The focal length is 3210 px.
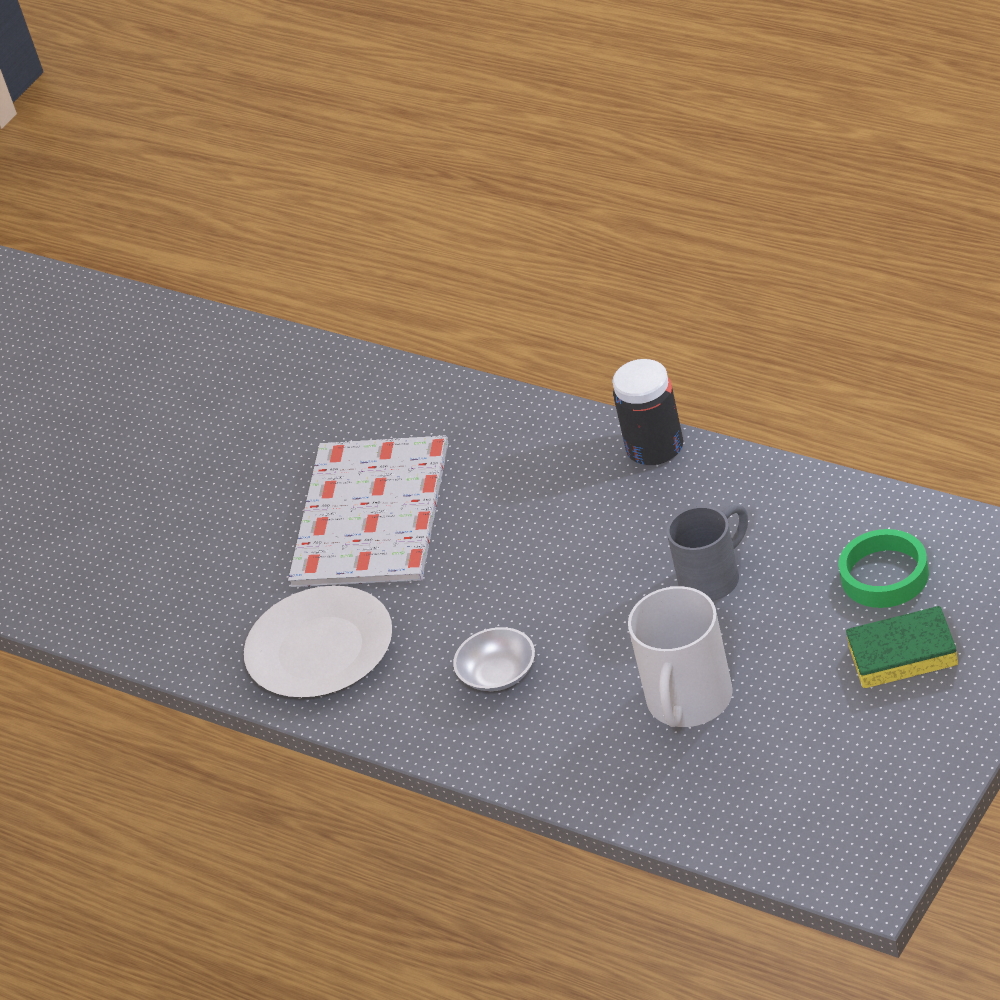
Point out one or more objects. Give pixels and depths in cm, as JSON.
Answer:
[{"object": "mug", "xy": [680, 656], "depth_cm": 322.7}, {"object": "jar", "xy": [647, 412], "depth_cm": 353.0}]

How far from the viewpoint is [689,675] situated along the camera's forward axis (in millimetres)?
3248

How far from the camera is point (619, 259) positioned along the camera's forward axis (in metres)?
5.026

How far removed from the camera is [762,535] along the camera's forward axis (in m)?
3.478

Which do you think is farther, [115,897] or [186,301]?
[115,897]

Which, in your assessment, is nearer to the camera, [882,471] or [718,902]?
[718,902]

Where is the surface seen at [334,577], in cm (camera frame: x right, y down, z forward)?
(-18.3, 8.5, 354.5)

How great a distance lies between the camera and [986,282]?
481.8cm

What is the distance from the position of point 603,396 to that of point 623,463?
1.203 metres

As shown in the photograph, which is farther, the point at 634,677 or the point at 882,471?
the point at 882,471

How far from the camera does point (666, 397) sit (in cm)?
353.3

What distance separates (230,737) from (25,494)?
777 mm

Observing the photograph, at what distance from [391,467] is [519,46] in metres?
1.982

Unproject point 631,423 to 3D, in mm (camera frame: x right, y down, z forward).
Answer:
(145, -84, 3547)

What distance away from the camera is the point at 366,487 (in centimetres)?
364.1

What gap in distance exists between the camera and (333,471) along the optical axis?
367.2 centimetres

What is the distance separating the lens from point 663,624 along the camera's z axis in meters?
3.316

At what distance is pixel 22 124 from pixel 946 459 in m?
1.901
